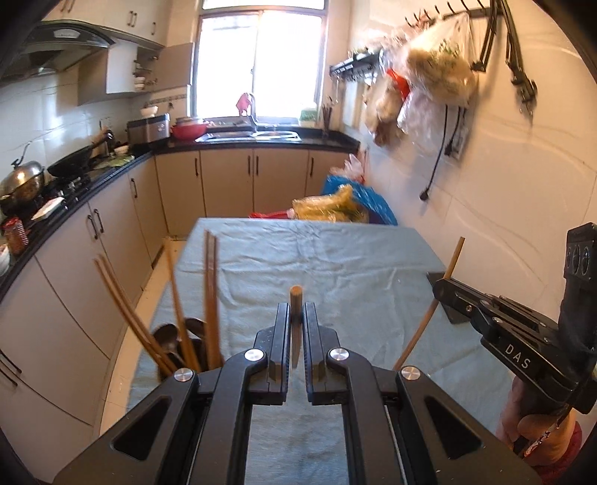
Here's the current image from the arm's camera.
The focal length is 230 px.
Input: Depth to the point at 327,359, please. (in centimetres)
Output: 7.7 centimetres
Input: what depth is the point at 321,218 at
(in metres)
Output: 0.953 metres
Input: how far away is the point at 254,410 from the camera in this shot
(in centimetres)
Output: 25.1 centimetres
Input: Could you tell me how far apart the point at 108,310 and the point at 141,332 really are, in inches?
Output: 42.0 inches
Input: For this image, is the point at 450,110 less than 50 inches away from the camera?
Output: Yes
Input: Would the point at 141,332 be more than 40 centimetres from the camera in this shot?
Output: No
